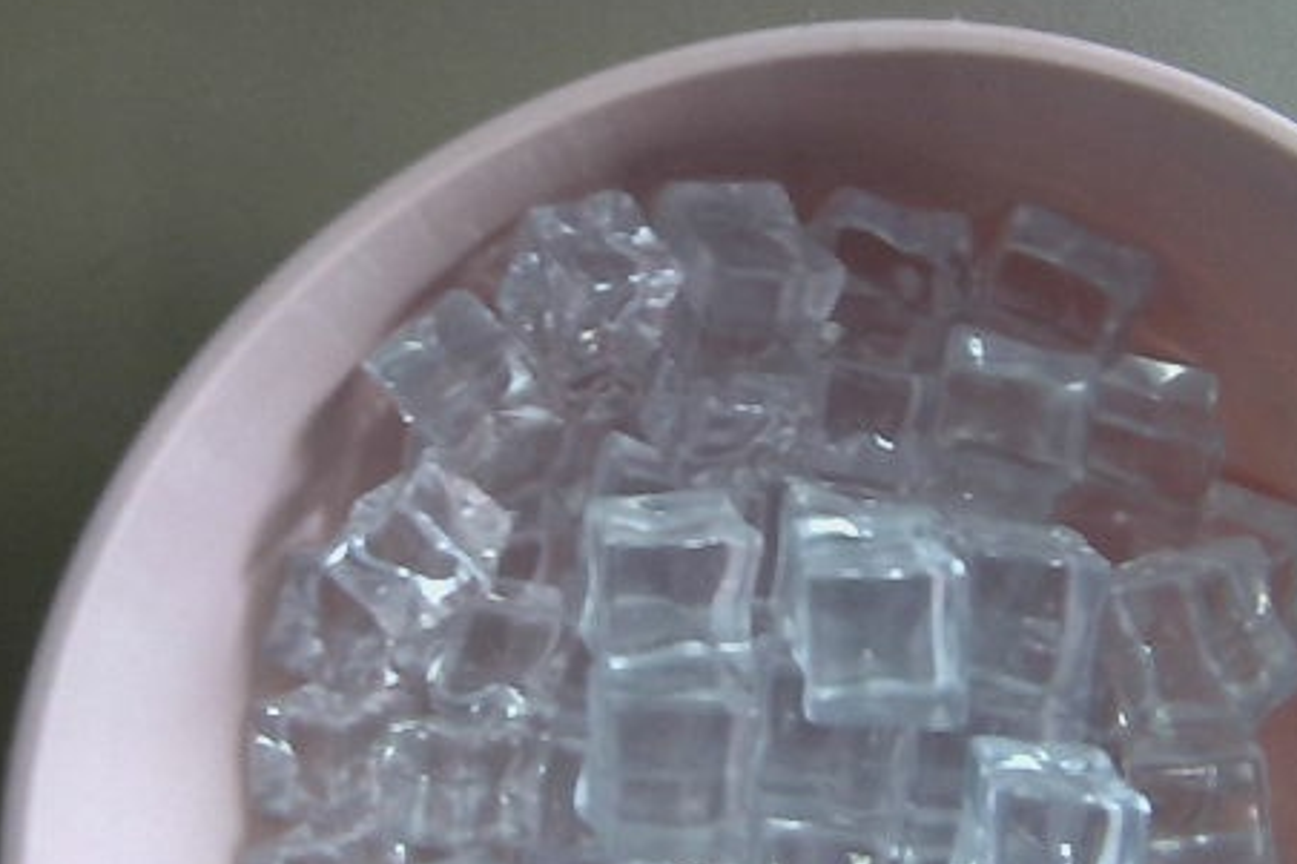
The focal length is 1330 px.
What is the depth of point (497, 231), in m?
0.182
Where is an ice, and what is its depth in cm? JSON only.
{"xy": [1048, 859], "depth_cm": 18.6}
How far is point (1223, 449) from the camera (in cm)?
20.8
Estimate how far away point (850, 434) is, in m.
0.198
